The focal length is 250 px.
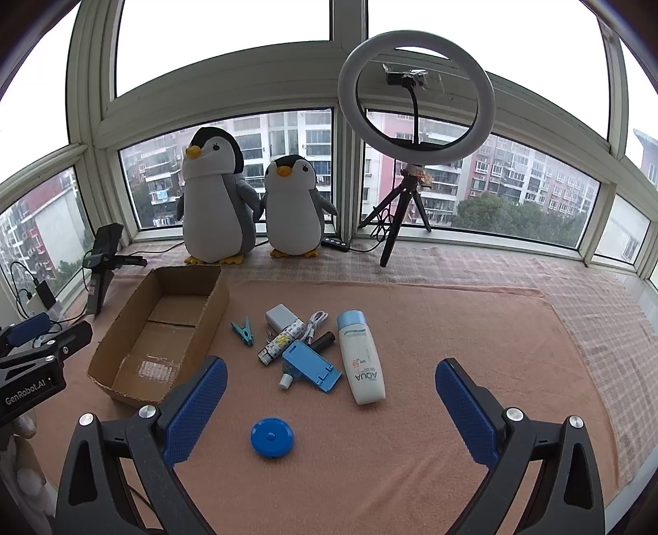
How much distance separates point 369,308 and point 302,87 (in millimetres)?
438

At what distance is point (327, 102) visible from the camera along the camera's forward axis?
1.380 ft

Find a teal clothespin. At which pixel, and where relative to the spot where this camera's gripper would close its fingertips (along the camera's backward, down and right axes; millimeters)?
(244,331), offset (-240, 33, -133)

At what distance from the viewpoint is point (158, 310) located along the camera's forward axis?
40.6 centimetres

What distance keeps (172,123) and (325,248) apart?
0.496 m

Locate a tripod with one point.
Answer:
(415,99)

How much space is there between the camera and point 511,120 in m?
0.360

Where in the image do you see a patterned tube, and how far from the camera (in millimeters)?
(282, 343), 347 millimeters

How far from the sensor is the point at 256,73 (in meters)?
0.347

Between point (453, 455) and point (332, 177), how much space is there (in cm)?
57.3

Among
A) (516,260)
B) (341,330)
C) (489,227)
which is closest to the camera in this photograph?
(341,330)

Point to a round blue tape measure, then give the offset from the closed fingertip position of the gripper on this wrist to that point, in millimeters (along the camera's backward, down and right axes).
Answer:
[272,437], offset (-115, 133, -66)

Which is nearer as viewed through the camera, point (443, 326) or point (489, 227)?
point (443, 326)

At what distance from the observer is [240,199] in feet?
1.624

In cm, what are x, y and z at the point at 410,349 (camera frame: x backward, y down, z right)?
(-35.9, 9.5, 12.0)

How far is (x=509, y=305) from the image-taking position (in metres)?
0.426

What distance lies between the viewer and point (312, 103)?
0.423 m

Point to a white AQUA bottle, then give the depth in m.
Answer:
[362, 358], 0.318 m

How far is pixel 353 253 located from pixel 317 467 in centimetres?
43.8

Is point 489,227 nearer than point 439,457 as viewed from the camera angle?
No

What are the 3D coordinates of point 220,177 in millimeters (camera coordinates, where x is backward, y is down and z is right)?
(-444, -219, -221)

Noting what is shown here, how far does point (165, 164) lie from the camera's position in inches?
20.99

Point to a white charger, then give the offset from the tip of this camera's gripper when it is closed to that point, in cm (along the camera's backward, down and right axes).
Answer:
(281, 316), offset (-25.2, 0.9, -7.6)
